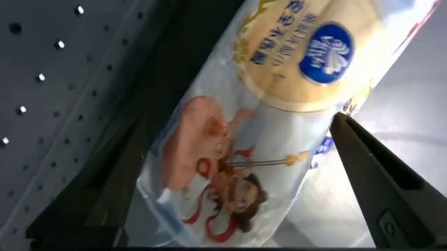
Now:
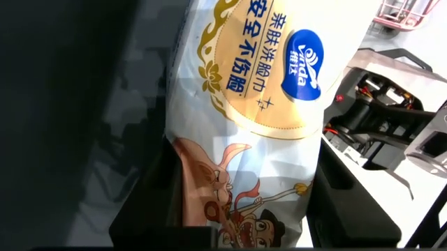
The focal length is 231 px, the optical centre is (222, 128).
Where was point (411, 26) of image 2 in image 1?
out of view
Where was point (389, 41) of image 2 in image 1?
out of view
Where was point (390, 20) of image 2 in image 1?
out of view
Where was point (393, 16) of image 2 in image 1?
out of view
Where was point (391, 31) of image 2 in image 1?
out of view
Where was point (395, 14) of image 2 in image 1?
out of view
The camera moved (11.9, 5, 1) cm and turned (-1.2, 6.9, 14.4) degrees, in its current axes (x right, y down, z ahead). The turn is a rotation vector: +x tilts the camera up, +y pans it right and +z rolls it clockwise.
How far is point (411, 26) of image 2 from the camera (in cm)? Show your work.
Same point in image 1: out of view, so can't triangulate
Depth by eye ≈ 89.4 cm
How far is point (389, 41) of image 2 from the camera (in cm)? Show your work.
Same point in image 1: out of view, so can't triangulate
Depth by eye ≈ 91.7 cm
